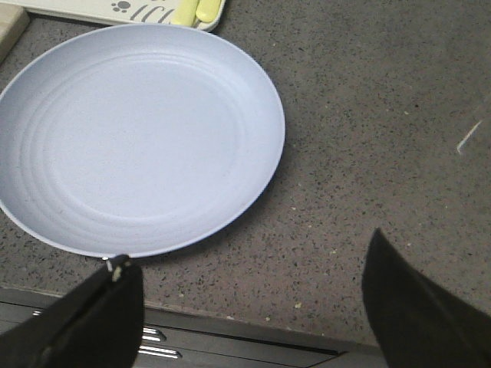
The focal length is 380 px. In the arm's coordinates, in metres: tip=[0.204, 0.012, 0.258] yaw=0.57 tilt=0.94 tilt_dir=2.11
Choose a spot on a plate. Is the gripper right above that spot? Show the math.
Plate: pixel (142, 130)
Where the gripper would land: (244, 354)
Error right in the picture ≈ -0.086 m
Error up in the picture ≈ 0.174 m
Picture right, in the arm's axes = (cos(yaw), sin(yaw)) = (cos(0.57), sin(0.57)) = (0.842, 0.540)
Picture up, in the arm's axes = (-sin(yaw), cos(yaw)) = (-0.540, 0.842)
Move = error right × picture right + error up × picture up = -0.086 × (0.842, 0.540) + 0.174 × (-0.540, 0.842) = (-0.166, 0.100) m
Goal = tip + move = (0.204, 0.012) + (-0.166, 0.100) = (0.038, 0.112) m
Distance to move = √((-0.166)² + 0.100²) = 0.194 m
Lined up (within 0.02 m)? 0.194 ≥ 0.02, so no
